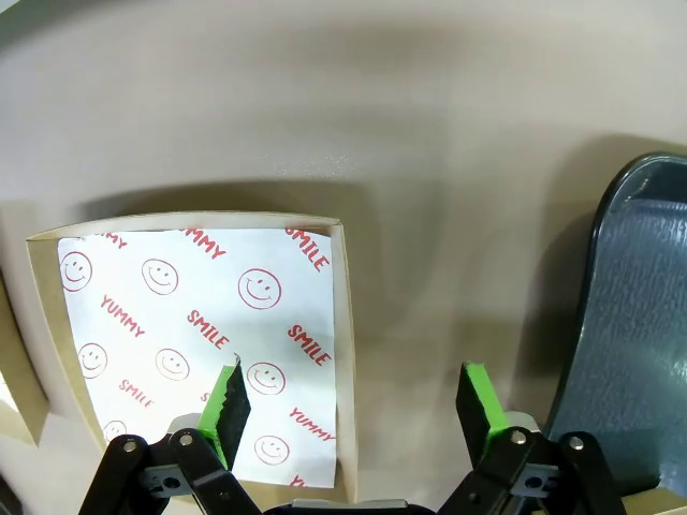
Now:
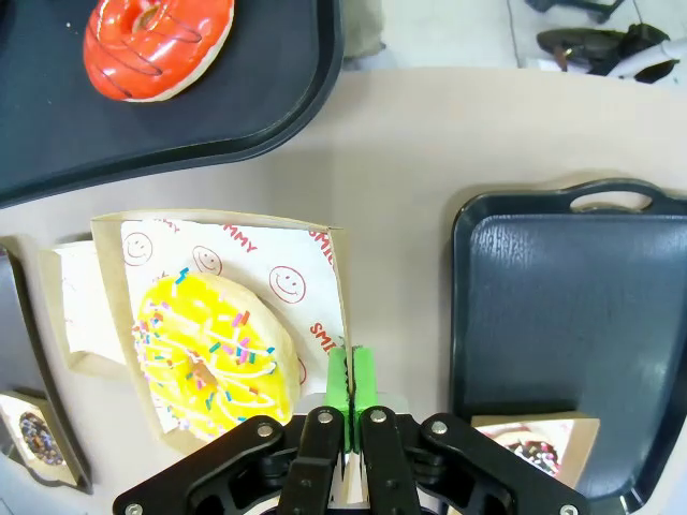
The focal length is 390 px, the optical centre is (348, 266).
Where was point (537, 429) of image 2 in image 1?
out of view
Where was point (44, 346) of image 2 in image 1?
out of view
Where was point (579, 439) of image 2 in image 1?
out of view
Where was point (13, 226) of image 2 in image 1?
out of view
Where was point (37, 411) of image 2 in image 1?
out of view
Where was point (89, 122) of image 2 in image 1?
out of view
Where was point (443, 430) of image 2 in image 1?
on the gripper
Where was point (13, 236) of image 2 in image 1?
out of view
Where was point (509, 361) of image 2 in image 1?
[606, 440]
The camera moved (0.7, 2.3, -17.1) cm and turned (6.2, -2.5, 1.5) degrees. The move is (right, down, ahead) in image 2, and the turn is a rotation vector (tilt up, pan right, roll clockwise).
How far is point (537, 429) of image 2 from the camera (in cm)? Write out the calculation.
Same point in image 1: out of view, so can't triangulate
Depth ≈ 29.4 cm
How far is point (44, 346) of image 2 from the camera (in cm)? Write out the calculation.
Same point in image 1: out of view, so can't triangulate
Depth ≈ 38.1 cm
